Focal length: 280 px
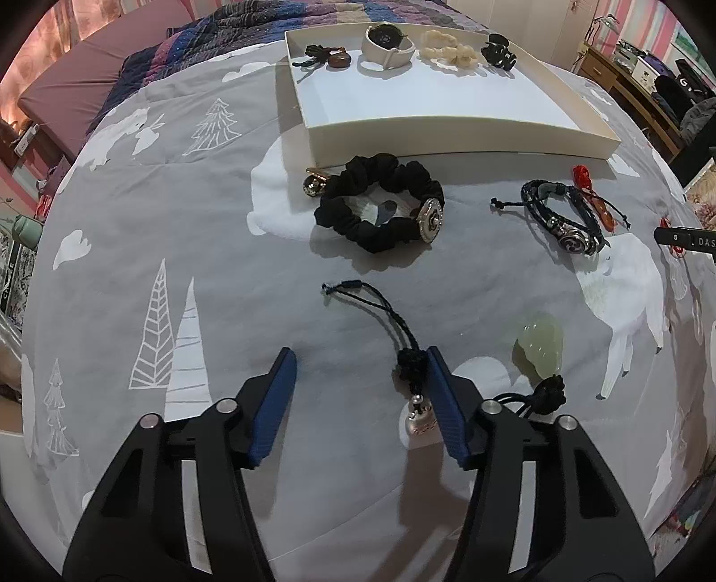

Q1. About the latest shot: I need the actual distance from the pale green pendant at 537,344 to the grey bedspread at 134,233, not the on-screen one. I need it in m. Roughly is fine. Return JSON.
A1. {"estimate_m": 0.26}

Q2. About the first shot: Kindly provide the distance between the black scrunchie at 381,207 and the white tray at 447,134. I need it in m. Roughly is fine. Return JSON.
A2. {"estimate_m": 0.07}

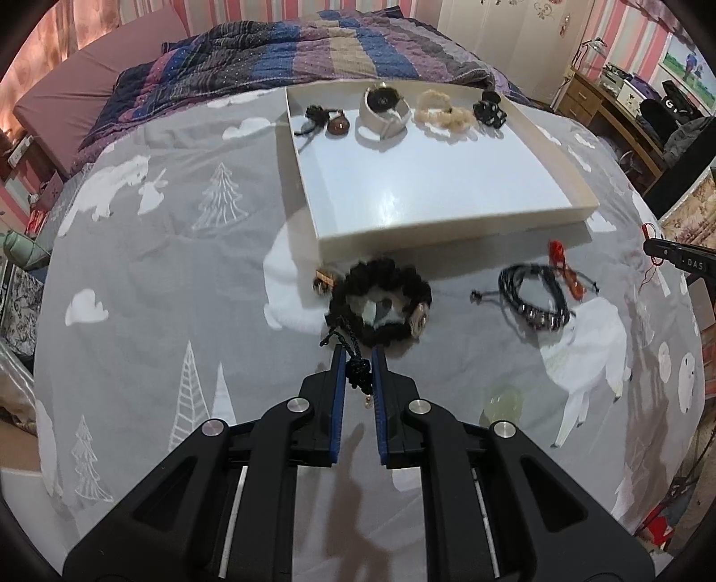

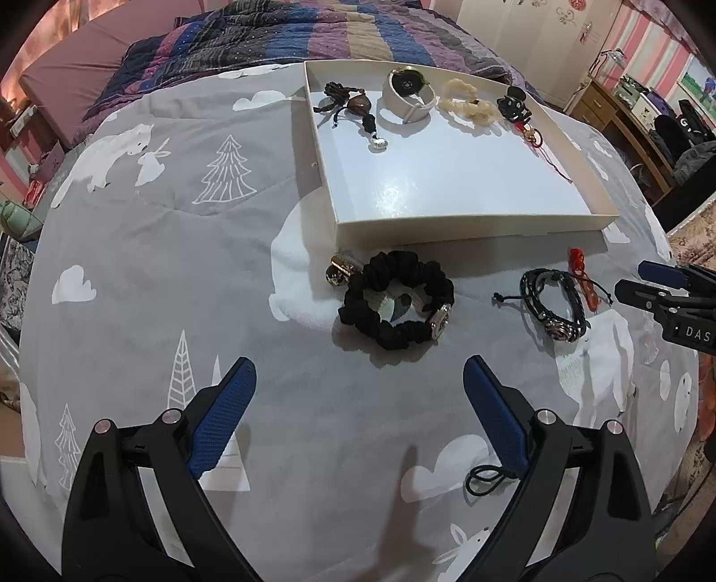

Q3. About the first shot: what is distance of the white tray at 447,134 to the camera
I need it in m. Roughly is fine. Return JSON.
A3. {"estimate_m": 0.15}

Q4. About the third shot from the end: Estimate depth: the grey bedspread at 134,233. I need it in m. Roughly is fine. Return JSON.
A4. {"estimate_m": 0.15}

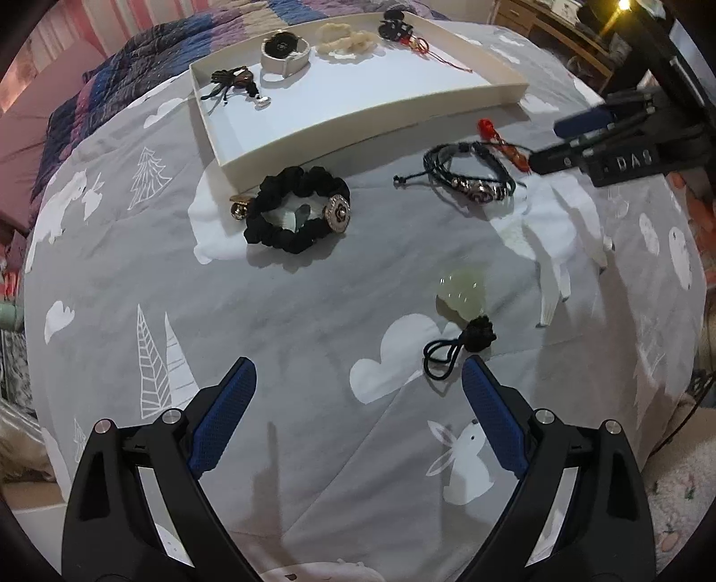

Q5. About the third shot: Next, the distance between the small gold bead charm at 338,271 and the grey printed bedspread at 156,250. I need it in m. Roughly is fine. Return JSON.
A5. {"estimate_m": 0.14}

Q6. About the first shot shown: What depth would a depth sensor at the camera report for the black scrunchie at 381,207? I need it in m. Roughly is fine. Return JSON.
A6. {"estimate_m": 0.15}

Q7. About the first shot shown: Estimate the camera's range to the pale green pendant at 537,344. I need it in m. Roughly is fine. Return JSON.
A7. {"estimate_m": 0.12}

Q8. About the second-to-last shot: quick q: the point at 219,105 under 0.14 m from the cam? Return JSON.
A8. {"estimate": false}

